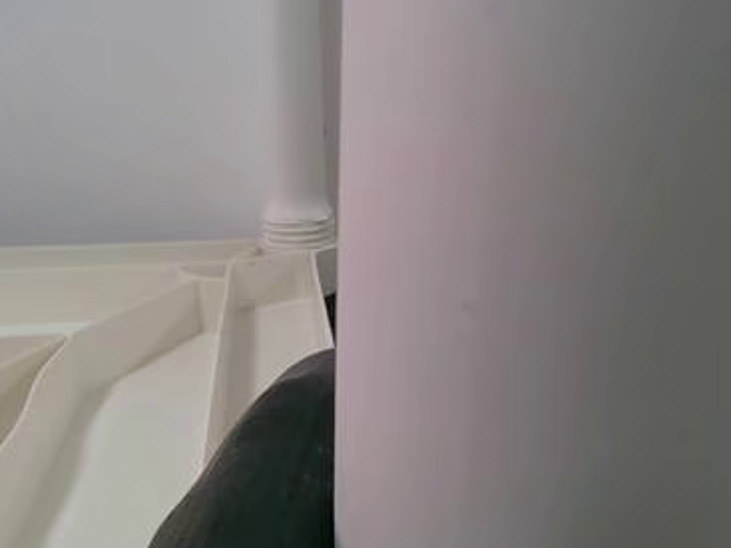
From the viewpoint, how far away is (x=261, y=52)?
0.531 m

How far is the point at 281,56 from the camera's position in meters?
0.518

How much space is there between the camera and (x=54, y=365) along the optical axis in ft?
1.175

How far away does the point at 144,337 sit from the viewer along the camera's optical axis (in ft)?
1.356

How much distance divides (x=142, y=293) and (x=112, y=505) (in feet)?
0.726

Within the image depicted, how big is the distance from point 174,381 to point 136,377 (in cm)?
2.1

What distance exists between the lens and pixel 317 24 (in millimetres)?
512

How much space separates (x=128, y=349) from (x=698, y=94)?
0.380 metres

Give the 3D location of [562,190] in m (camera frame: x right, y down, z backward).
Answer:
(0.013, -0.006, -0.053)

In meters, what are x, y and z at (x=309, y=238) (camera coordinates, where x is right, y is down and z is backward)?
(-0.035, -0.023, -0.521)

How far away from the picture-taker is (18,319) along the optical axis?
48.5 centimetres

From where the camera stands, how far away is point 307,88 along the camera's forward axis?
20.56 inches

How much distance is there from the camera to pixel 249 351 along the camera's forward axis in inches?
15.78

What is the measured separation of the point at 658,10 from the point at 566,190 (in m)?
0.012

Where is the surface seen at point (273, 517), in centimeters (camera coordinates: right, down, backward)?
(-0.7, 1.8, -5.9)

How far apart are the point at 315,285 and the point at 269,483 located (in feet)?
1.322

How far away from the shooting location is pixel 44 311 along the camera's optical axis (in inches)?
19.11
